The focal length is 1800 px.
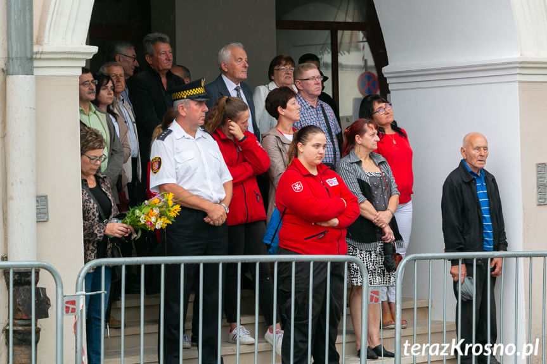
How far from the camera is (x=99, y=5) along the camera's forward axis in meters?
19.2

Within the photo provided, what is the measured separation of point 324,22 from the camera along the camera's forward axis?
21548 millimetres

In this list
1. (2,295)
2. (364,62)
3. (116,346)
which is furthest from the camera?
(364,62)

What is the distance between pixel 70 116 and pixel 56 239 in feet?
2.64

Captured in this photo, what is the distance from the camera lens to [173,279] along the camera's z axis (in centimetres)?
1214

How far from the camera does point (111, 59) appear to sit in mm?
16941

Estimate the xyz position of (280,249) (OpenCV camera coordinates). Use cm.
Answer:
(5, 46, 1238)

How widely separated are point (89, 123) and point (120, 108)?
4.47 feet

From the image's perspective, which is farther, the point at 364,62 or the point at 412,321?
the point at 364,62

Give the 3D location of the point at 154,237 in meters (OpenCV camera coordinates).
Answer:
(-0.85, 0.39, 12.80)

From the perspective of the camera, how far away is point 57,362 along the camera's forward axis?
9.74 meters

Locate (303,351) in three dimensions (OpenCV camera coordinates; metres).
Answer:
(0.21, 1.15, 12.15)

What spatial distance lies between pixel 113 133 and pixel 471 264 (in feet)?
10.7

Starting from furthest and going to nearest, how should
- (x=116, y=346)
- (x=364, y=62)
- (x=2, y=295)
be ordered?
(x=364, y=62), (x=116, y=346), (x=2, y=295)

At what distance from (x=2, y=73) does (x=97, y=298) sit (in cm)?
175

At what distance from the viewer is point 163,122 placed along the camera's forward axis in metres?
13.5

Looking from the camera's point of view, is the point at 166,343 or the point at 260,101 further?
the point at 260,101

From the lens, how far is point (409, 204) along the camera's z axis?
1499cm

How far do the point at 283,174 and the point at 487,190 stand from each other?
9.44 feet

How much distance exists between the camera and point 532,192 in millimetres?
15108

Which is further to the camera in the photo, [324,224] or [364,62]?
[364,62]

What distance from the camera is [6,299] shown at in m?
11.3

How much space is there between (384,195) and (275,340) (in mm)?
2126
